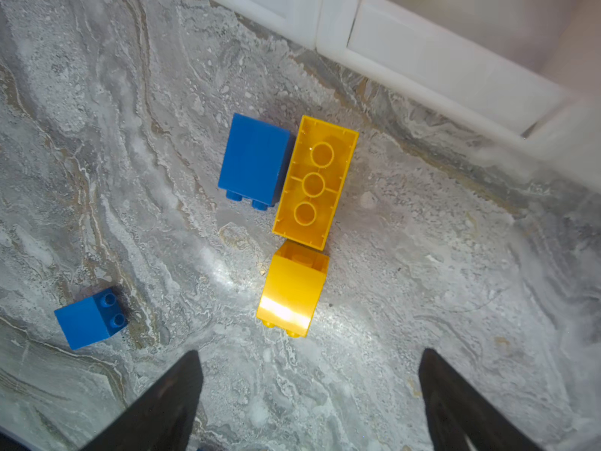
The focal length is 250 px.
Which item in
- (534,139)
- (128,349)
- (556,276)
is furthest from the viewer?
(128,349)

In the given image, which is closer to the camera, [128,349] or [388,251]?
[388,251]

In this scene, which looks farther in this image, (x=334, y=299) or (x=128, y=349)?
(x=128, y=349)

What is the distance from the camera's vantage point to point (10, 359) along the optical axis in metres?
0.23

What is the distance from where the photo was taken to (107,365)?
0.22 metres

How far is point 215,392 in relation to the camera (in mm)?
203

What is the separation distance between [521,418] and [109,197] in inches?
12.63

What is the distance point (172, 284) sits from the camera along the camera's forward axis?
19.4cm

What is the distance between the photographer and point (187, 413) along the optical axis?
8.8 cm

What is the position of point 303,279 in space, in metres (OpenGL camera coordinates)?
(0.002, -0.028, -0.142)

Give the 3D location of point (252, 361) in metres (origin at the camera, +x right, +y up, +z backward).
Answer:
(-0.036, -0.096, -0.193)

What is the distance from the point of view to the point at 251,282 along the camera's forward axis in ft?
0.60

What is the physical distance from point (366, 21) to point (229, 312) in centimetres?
18.2

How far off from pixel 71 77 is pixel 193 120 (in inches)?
3.73

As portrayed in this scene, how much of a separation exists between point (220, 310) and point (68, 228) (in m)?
0.13

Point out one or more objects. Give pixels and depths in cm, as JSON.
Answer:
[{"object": "side-lying blue brick", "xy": [253, 160], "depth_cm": 13.6}, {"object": "short yellow brick", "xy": [291, 289], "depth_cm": 14.4}, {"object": "long yellow brick", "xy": [314, 183], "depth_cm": 14.4}]

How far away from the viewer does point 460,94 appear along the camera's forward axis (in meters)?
0.11

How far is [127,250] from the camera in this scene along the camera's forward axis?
0.20 metres
